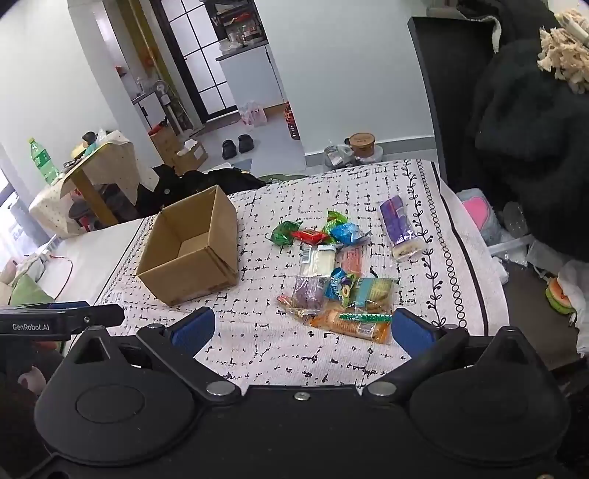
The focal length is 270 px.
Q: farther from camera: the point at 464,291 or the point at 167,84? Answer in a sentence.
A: Looking at the point at 464,291 and the point at 167,84, the one further back is the point at 167,84.
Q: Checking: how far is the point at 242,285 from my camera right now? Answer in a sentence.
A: Relative to the camera, the point at 242,285 sits at a depth of 45.8 cm.
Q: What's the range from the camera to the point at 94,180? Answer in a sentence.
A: From where the picture was taken, the point at 94,180 is about 124.2 cm away.
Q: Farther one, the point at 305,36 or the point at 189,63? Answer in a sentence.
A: Of the point at 305,36 and the point at 189,63, the one sitting further away is the point at 189,63.
